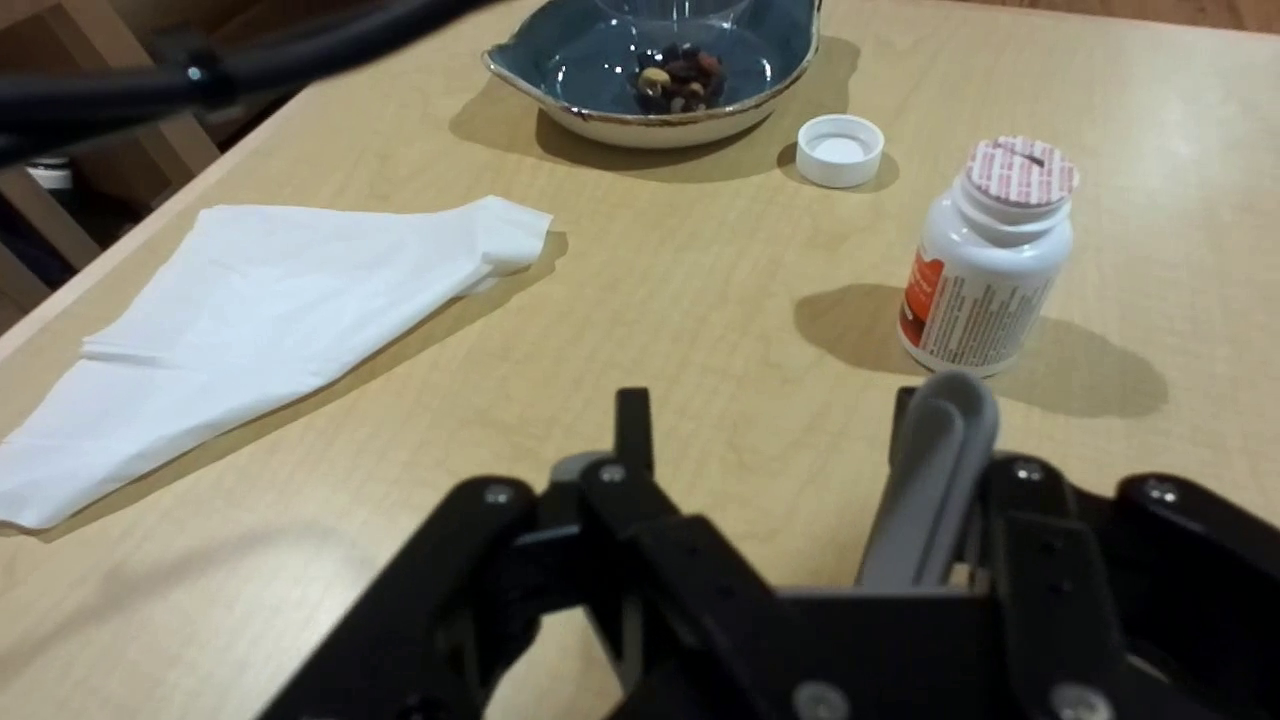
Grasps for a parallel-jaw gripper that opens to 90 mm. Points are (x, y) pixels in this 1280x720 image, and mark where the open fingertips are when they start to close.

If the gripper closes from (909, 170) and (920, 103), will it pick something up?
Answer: No

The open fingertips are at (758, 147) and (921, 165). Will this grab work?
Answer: Yes

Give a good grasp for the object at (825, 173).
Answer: [[777, 153], [899, 165]]

